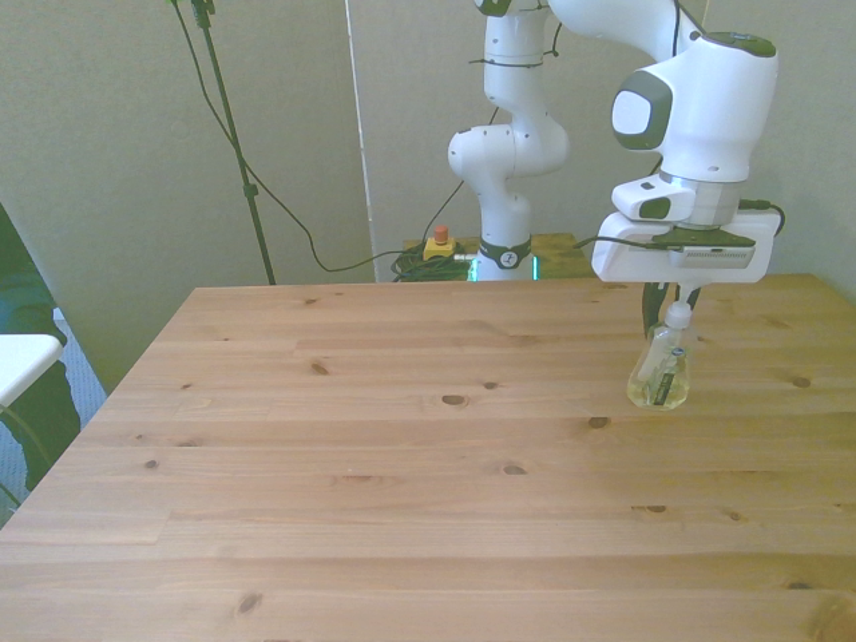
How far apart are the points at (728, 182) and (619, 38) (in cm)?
30.5
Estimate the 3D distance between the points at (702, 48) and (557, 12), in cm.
27.4
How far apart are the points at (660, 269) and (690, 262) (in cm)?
3.5
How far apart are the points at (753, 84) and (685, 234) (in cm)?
15.9
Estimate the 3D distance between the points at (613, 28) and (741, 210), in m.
0.306
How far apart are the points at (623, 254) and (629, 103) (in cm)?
17.0
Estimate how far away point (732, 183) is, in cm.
54.3
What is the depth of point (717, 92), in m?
0.510
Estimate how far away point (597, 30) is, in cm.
71.5
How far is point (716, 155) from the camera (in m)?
0.534
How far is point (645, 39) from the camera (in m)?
0.710
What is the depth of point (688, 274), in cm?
61.9
